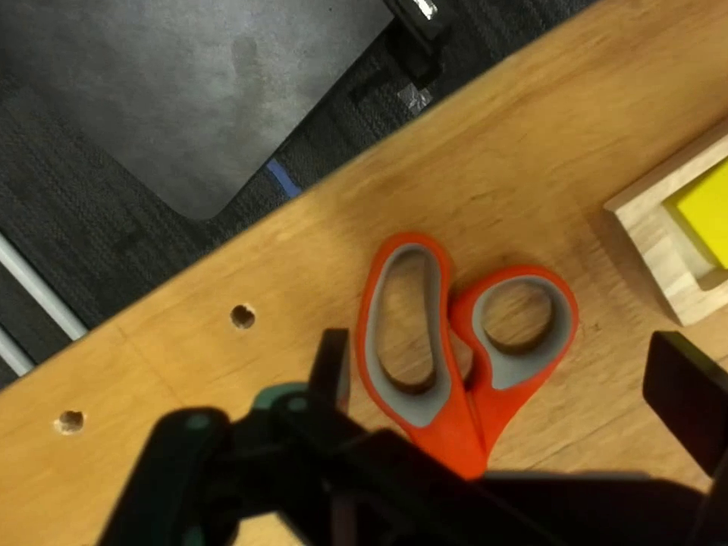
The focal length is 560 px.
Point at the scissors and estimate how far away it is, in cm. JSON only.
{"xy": [452, 418], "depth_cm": 21.1}
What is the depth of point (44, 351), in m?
1.107
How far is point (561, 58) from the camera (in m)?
0.190
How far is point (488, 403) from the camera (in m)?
0.211
